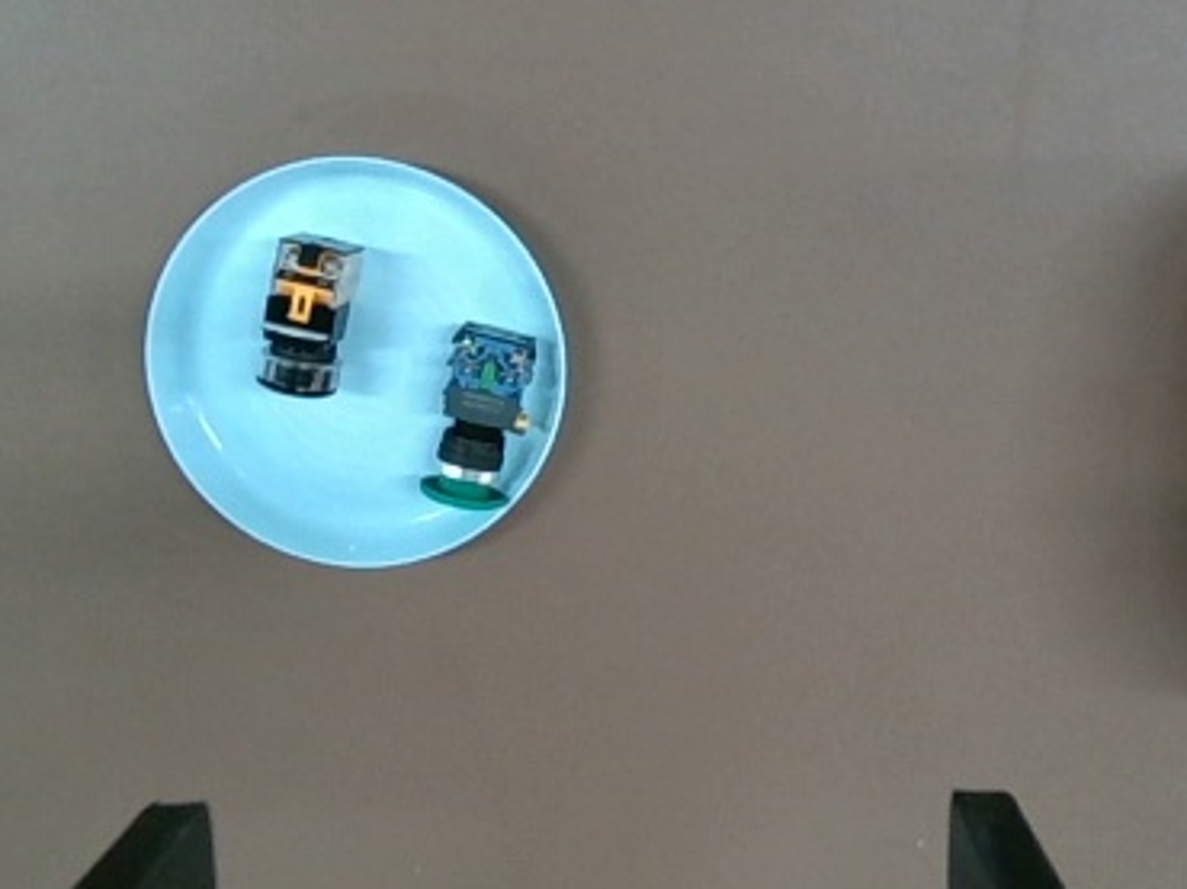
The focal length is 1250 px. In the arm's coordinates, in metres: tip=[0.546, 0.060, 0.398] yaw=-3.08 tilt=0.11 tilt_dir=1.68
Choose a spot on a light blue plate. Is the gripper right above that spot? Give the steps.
Light blue plate: at (319, 479)
Where the gripper would land: (640, 312)
Offset right in the picture ≈ -0.151 m
Offset up in the picture ≈ -0.075 m
Picture right, in the arm's axes = (cos(yaw), sin(yaw)) = (cos(-3.08), sin(-3.08)) = (-0.998, -0.062)
Picture up, in the arm's axes = (-sin(yaw), cos(yaw)) = (0.062, -0.998)
Move = offset right · picture right + offset up · picture up = -0.151 · (-0.998, -0.062) + (-0.075) · (0.062, -0.998) = (0.146, 0.084) m
Goal = tip + move = (0.546, 0.060) + (0.146, 0.084) = (0.692, 0.144) m
Length of the move = √(0.146² + 0.084²) = 0.168 m
Lined up (within 0.02 m)? 0.168 ≥ 0.02, so no
